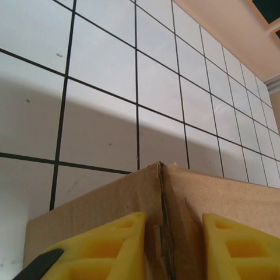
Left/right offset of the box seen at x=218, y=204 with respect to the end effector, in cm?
right by 2.2 centimeters

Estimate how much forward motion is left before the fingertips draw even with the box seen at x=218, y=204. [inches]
0.8 inches

